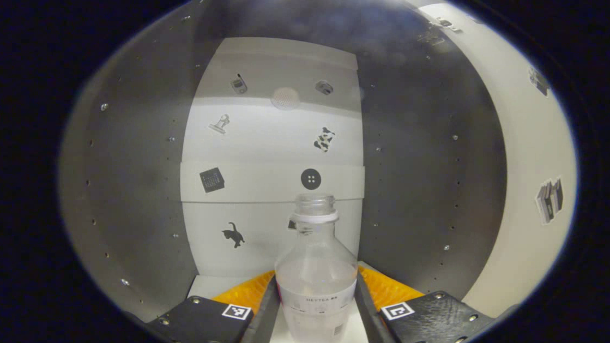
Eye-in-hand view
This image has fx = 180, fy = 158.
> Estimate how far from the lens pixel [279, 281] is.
~10.4 centimetres
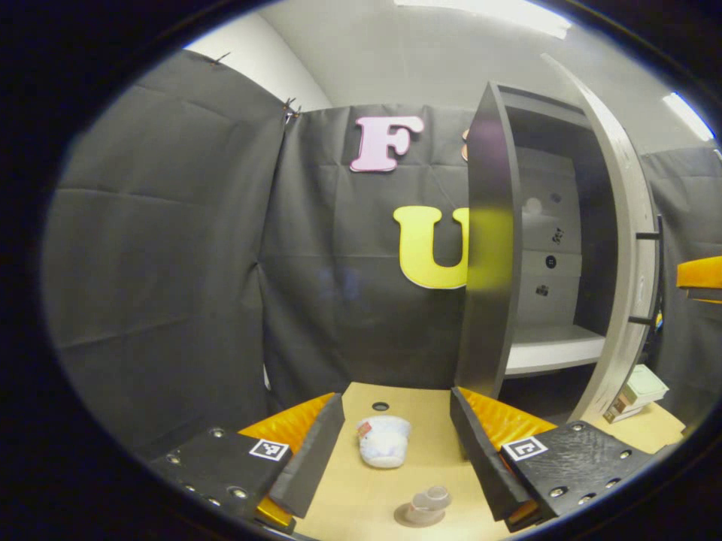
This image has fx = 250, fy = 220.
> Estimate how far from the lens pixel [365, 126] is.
~101.7 centimetres
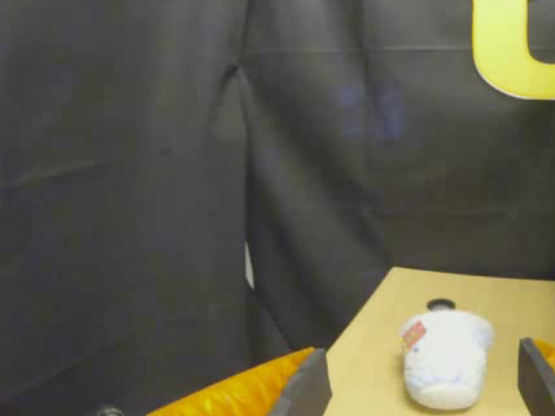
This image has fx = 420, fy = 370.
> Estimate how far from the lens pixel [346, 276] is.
~120.4 centimetres
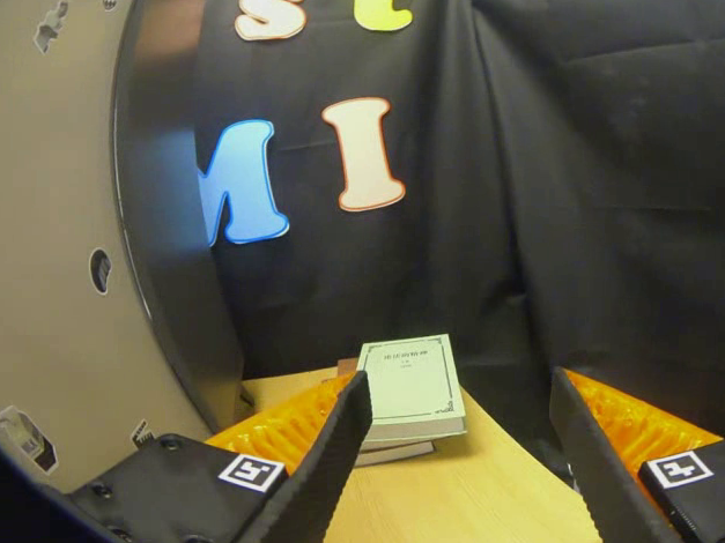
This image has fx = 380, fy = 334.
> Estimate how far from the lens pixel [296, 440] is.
~10.9 centimetres
